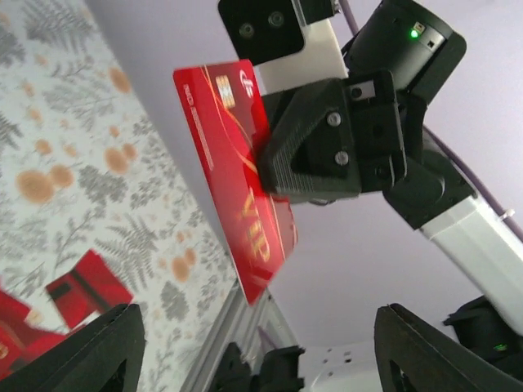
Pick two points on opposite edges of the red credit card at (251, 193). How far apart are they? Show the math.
Actual span ≈ 8.3 cm
Opposite edges: (210, 65), (276, 272)
Span in the image = √((276 - 210)² + (272 - 65)²) = 217 px
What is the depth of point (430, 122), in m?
0.608
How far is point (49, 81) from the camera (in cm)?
46.8
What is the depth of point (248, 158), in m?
0.136
